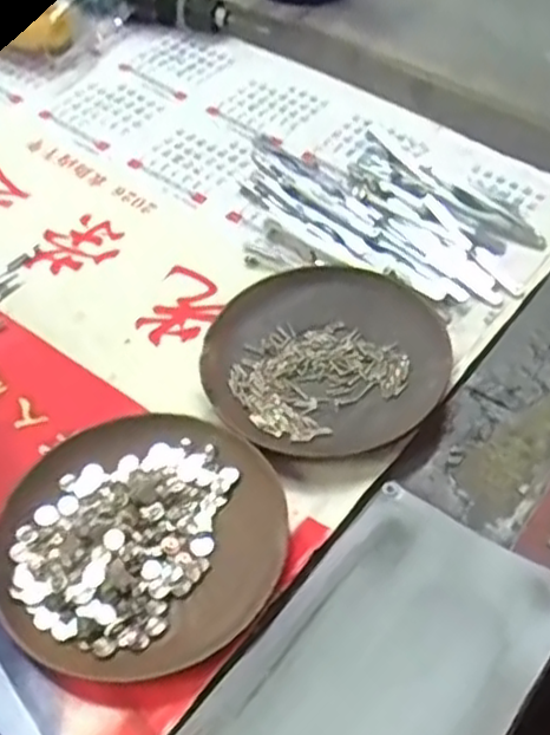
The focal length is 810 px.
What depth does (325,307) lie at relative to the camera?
415mm

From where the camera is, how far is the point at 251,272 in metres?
0.445

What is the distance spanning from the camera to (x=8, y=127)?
541mm

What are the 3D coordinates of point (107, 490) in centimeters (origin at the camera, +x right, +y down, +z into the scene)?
(-7.0, 5.2, 34.8)

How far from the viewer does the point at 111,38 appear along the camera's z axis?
0.605m

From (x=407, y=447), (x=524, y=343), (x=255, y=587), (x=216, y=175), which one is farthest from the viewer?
(x=216, y=175)

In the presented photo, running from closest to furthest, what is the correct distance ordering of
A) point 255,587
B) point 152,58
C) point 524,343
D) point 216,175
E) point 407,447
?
point 255,587 < point 407,447 < point 524,343 < point 216,175 < point 152,58

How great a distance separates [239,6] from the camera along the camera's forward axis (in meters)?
0.628

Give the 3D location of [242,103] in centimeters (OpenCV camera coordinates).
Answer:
(-2.1, -17.9, 55.4)

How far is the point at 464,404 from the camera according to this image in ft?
1.256

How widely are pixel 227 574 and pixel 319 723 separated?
6.9 centimetres

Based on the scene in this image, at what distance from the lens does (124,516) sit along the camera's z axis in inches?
13.08

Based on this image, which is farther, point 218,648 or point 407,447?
point 407,447

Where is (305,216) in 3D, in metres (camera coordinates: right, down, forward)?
(0.018, -0.087, 0.466)

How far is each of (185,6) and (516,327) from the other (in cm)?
36.3

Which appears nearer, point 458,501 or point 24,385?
point 458,501

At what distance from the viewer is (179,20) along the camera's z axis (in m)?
0.606

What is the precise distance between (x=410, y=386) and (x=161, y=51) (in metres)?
0.356

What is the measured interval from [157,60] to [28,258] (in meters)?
0.212

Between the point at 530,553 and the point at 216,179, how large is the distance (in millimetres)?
296

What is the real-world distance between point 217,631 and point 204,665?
1.3cm

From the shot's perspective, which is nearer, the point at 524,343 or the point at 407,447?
the point at 407,447

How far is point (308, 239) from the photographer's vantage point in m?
0.456
